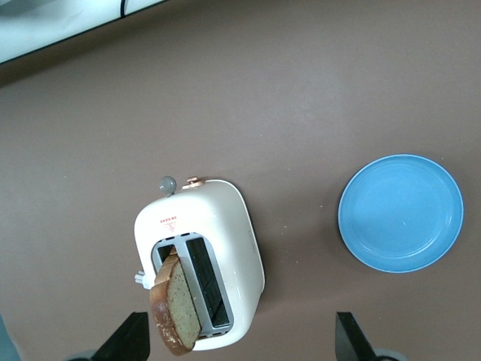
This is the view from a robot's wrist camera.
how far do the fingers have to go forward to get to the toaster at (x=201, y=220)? 248 mm
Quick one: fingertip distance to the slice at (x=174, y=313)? 240 mm
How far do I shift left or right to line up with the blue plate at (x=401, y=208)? Right by 242 mm
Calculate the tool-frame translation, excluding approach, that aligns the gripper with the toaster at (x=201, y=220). Left by 70 mm, up by 13 mm
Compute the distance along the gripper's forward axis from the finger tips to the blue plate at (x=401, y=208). 370 mm
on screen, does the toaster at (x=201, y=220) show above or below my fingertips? Above
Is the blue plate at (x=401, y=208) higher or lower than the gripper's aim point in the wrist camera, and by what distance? Up by 15 mm
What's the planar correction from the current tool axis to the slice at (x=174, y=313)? Left by 95 mm, down by 91 mm
